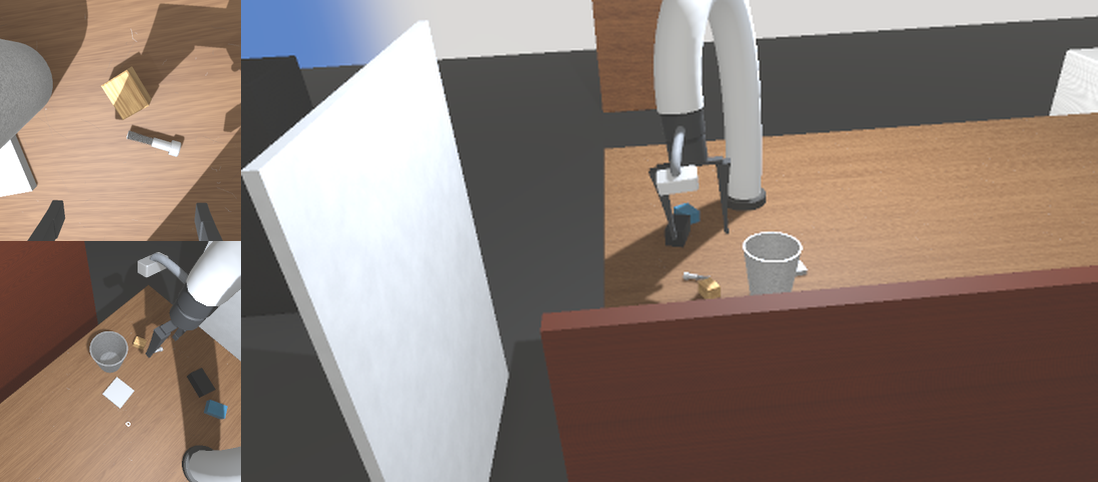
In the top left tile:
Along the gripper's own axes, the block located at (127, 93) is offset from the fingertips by 0.4 centimetres to the left, 5.6 centimetres up and 5.9 centimetres forward.
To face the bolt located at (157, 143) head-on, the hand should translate 1.9 centimetres to the right and 1.3 centimetres up.
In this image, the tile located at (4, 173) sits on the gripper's left.
